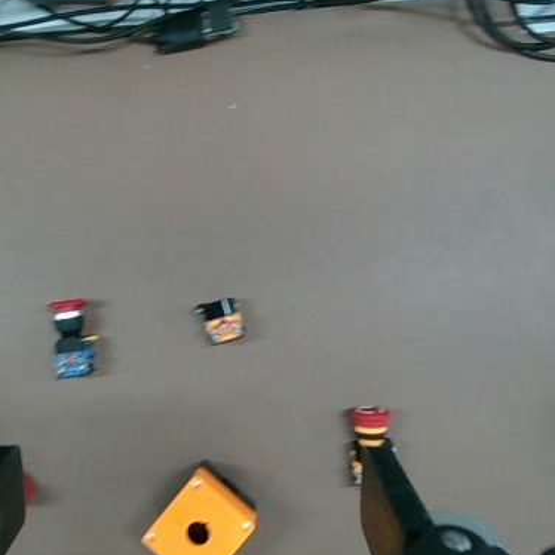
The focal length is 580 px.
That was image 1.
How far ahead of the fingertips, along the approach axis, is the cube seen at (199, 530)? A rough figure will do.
approximately 35 cm
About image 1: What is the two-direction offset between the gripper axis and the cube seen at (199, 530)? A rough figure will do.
left by 3 cm; down by 21 cm
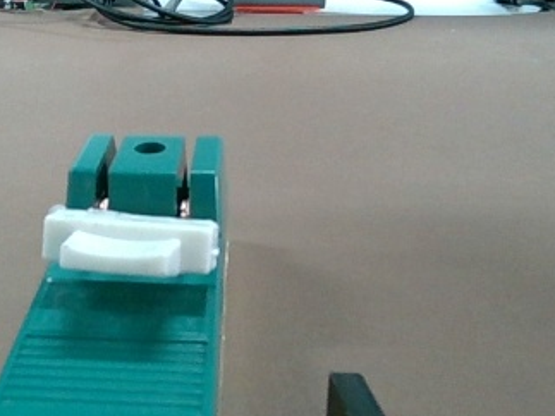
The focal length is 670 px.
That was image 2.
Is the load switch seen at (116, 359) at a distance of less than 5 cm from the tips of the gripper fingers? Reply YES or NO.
YES
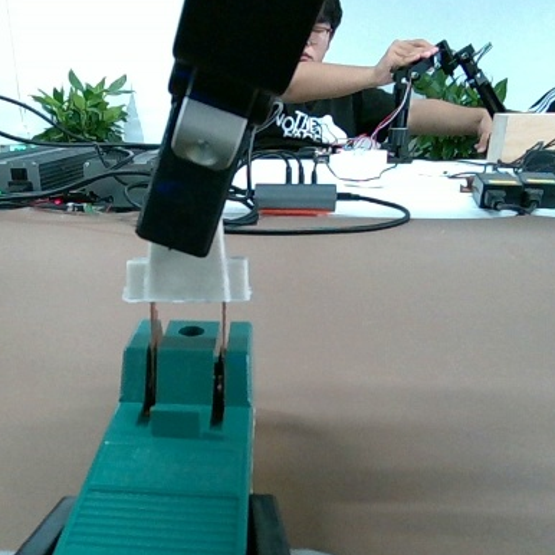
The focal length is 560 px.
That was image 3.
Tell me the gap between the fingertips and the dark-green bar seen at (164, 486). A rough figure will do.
approximately 3 cm
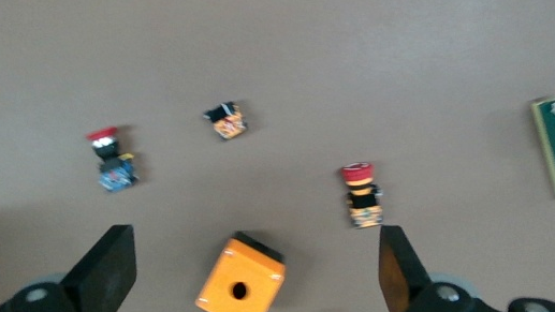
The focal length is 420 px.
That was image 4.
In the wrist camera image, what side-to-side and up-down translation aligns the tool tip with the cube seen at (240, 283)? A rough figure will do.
left by 5 cm; down by 18 cm
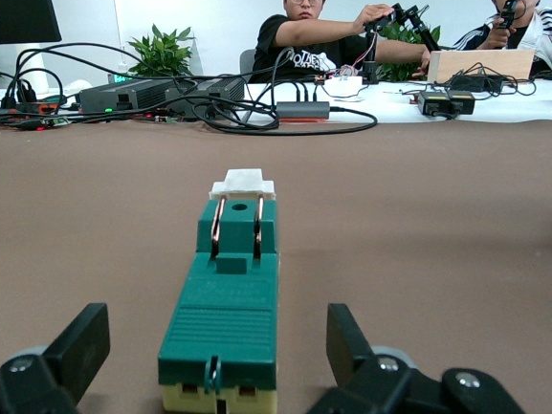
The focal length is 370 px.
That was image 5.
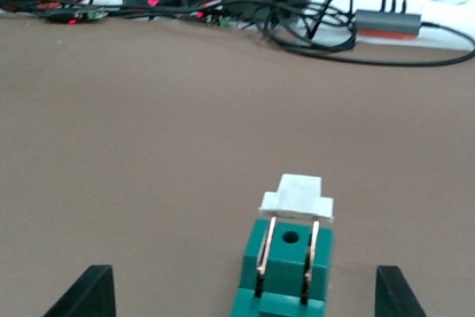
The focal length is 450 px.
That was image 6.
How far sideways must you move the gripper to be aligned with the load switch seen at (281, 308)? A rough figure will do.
right by 1 cm
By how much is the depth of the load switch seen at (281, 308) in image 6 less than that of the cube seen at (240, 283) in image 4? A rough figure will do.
28 cm
